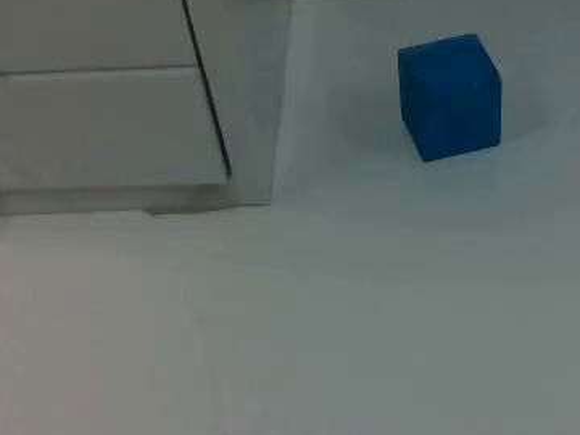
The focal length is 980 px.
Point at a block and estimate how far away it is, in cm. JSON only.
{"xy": [448, 94], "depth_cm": 56.0}
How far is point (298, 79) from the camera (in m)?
0.651
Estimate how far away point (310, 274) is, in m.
0.535
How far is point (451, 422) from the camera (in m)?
0.467
